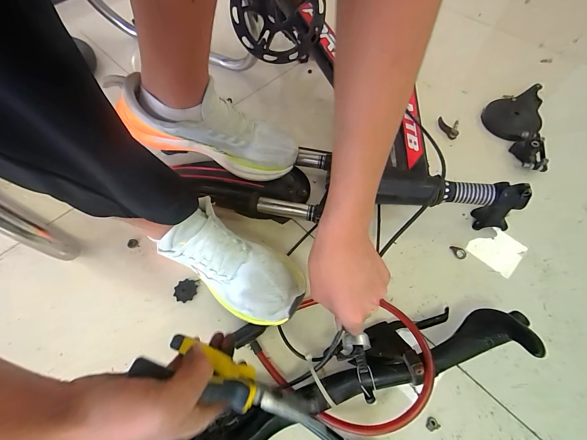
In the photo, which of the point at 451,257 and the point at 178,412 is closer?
the point at 178,412

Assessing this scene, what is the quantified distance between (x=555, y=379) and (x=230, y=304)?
0.444 meters

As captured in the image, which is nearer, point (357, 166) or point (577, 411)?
point (357, 166)

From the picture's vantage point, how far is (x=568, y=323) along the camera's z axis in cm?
39.1

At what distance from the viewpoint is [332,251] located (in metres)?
0.248

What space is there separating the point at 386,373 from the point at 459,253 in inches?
9.44

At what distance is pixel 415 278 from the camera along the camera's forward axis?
42.4 centimetres

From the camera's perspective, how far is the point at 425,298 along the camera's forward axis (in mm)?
408

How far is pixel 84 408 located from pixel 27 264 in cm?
44.7

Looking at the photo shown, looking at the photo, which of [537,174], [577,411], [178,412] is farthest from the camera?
[537,174]

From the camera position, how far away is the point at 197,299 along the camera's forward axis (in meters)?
0.413

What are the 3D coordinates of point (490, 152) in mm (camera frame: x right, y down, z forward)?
(404, -138, 551)

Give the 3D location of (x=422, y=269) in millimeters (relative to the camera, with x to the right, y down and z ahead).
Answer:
(208, 80, 431)

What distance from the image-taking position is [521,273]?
42.0 cm

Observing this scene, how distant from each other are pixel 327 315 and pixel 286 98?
57.2 centimetres

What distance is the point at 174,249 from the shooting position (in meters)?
0.334

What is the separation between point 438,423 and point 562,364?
7.85 inches

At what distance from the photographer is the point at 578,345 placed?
14.83 inches

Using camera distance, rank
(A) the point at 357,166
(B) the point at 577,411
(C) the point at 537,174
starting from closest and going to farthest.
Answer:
(A) the point at 357,166
(B) the point at 577,411
(C) the point at 537,174

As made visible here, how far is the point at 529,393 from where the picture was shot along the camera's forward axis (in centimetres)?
34.9

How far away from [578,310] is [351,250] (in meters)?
0.413

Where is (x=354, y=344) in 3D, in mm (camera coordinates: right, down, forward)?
(75, 152, 326)

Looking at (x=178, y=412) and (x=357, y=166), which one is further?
(x=357, y=166)
